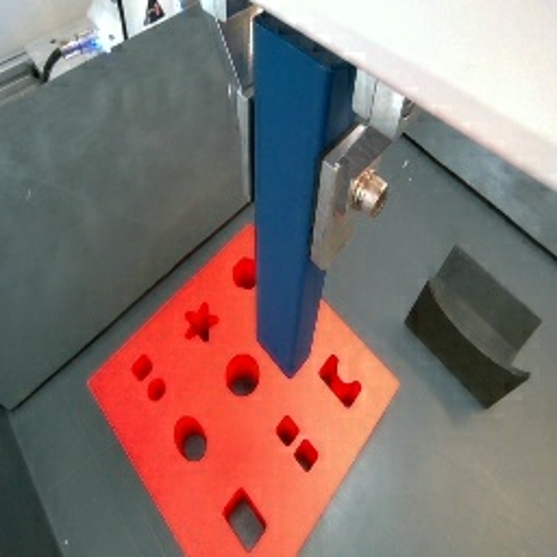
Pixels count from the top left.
<question>how far the point at (260, 31) from the red block at (164, 351)
A rough figure will do. Reply in plain English.</question>
<answer>The distance of the point at (260, 31) from the red block at (164, 351) is about 0.30 meters.</answer>
<question>What depth would a depth sensor at the camera report for the red block at (164, 351)? A rough figure will do. Reply in plain English.</question>
<answer>The camera is separated from the red block at (164, 351) by 0.36 meters.</answer>
<question>Depth of the point at (133, 85) from the viewer? A rough figure will do. Reply in plain English.</question>
<answer>Along the camera's viewing axis, the point at (133, 85) is 0.40 meters out.</answer>
<question>How far into the scene is the point at (512, 488), counting from the camera? A rough figure will do. Reply in plain English.</question>
<answer>The camera is separated from the point at (512, 488) by 0.36 meters.</answer>
<question>If you measured from the camera, would the point at (505, 94) or the point at (266, 488) be closer? Reply in plain English.</question>
<answer>When the point at (505, 94) and the point at (266, 488) are compared by distance to the camera, the closer is the point at (505, 94).</answer>
<question>Can you tell how far the point at (438, 129) is from the camera? A rough figure will do. Reply in plain English.</question>
<answer>The point at (438, 129) appears at a camera distance of 0.59 meters.</answer>
<question>Give the depth of the point at (260, 31) relative to the camera. A rough figure will do. Reply in plain English.</question>
<answer>The point at (260, 31) is at a depth of 0.11 meters.</answer>
<question>Find the distance between the point at (505, 481) and the camera. A rough figure will do. Reply in plain English.</question>
<answer>Measured from the camera, the point at (505, 481) is 0.36 meters away.</answer>
